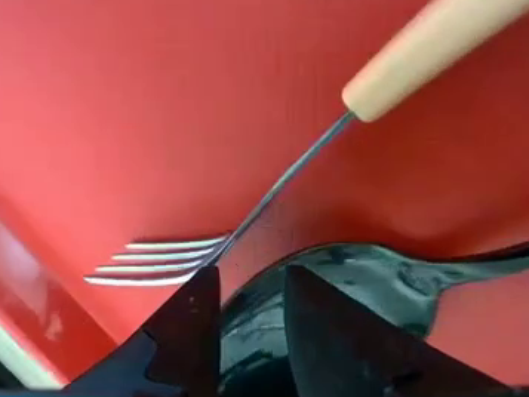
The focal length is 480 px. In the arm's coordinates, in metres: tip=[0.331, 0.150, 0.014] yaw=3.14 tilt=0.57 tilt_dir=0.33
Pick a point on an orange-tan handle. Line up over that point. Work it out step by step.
Orange-tan handle: pixel (485, 5)
Spot straight below the gripper: (266, 282)
Gap right in the image ≈ 0.031 m
Gap up in the image ≈ 0.062 m
Image right, in the arm's axes = (cos(yaw), sin(yaw)) = (cos(3.14), sin(3.14)) = (-1.000, 0.002)
Image up, in the arm's axes = (-sin(yaw), cos(yaw)) = (-0.002, -1.000)
Move = gap right × image right + gap up × image up = 0.031 × (-1.000, 0.002) + 0.062 × (-0.002, -1.000) = (-0.031, -0.062) m
Target = tip + move = (0.331, 0.150) + (-0.031, -0.062) = (0.300, 0.088) m
Length of the move = √((-0.031)² + (-0.062)²) = 0.069 m
Already lined up (within 0.02 m)? 0.069 ≥ 0.02, so no
